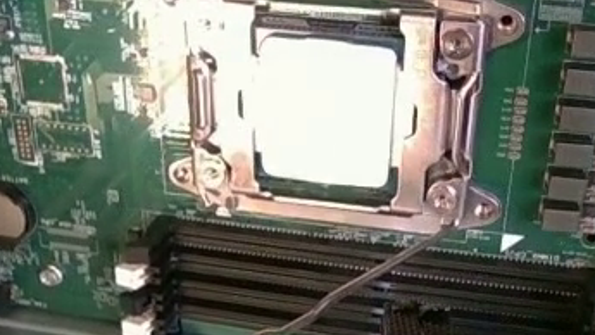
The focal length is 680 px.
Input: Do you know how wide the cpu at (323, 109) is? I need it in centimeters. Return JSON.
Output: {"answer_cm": 4.4}
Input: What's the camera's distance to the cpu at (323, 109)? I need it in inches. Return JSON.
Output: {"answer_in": 7.5}
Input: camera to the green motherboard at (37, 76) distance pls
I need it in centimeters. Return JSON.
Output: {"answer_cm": 21.2}
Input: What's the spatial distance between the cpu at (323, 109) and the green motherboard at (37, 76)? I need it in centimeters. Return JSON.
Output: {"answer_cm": 9.4}
